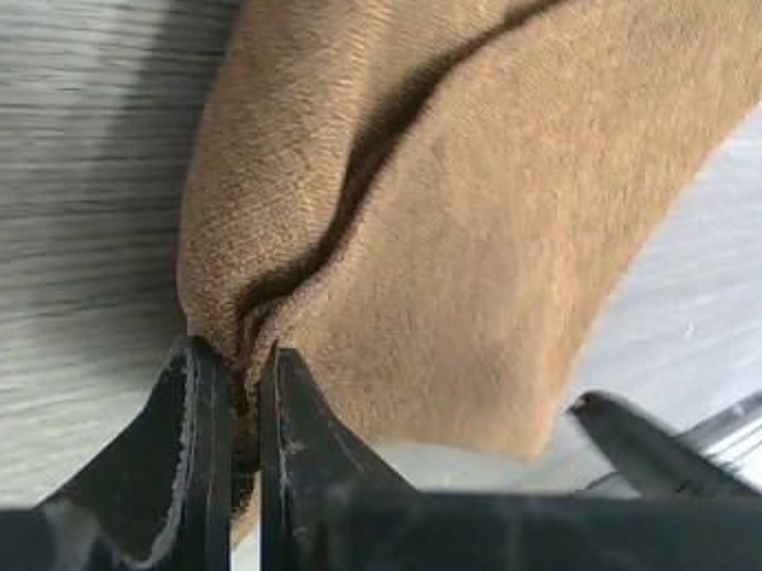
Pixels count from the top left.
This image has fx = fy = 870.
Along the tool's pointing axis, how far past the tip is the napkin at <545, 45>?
About 9 cm.

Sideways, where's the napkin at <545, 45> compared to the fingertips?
Should be 7 cm right.

